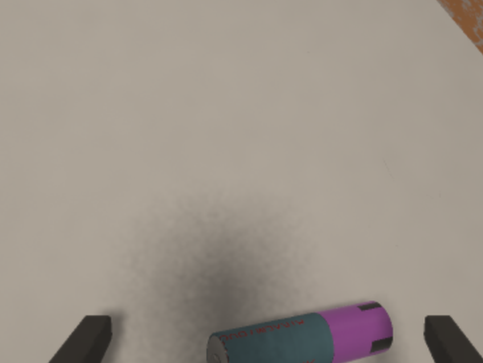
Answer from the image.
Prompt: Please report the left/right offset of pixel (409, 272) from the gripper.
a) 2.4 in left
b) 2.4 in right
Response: b)

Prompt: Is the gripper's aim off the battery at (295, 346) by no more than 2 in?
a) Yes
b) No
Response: a)

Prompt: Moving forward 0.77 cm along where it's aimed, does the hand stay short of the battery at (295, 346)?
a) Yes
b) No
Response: a)

